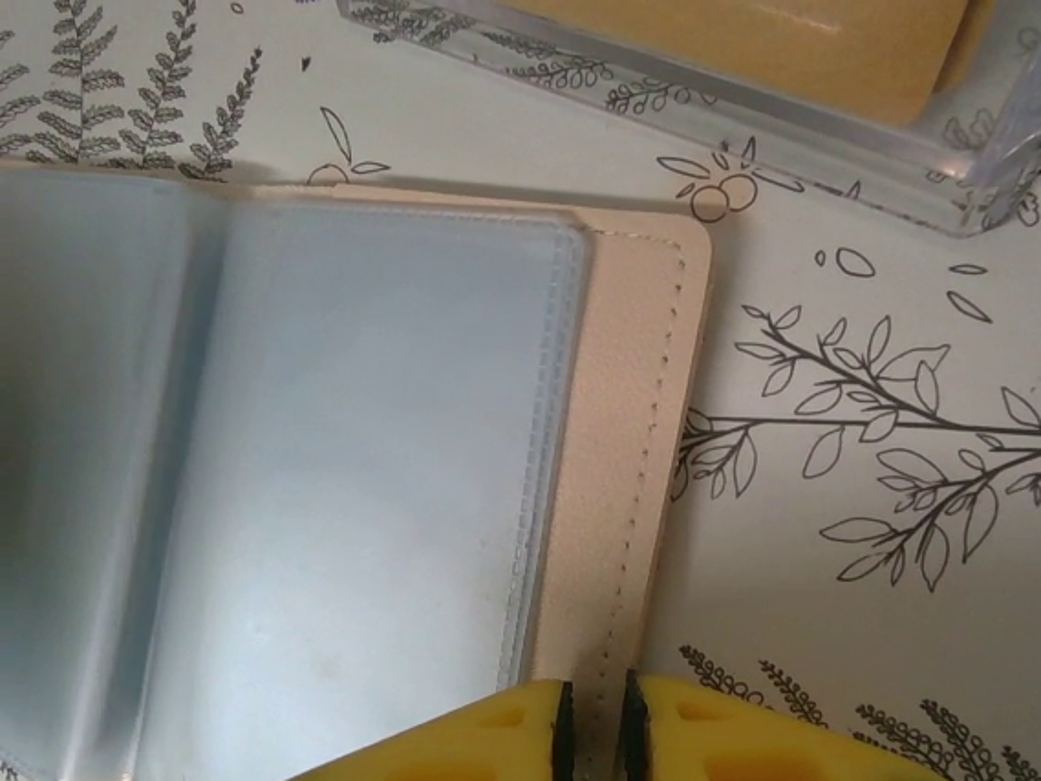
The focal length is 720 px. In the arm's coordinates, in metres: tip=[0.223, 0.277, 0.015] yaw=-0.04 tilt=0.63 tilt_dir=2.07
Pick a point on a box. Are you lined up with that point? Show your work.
Box: pixel (924, 114)
Going straight down, the gripper lands at: (603, 708)
Offset right in the picture ≈ 0.042 m
Offset up in the picture ≈ 0.068 m
Picture right, in the arm's axes = (cos(yaw), sin(yaw)) = (cos(-0.04), sin(-0.04)) = (0.999, -0.040)
Picture up, in the arm's axes = (-sin(yaw), cos(yaw)) = (0.040, 0.999)
Move = offset right × picture right + offset up × picture up = 0.042 × (0.999, -0.040) + 0.068 × (0.040, 0.999) = (0.045, 0.066) m
New position = tip + move = (0.223, 0.277) + (0.045, 0.066) = (0.268, 0.343) m
Length of the move = √(0.045² + 0.066²) = 0.080 m
Lined up (within 0.02 m)? 0.080 ≥ 0.02, so no
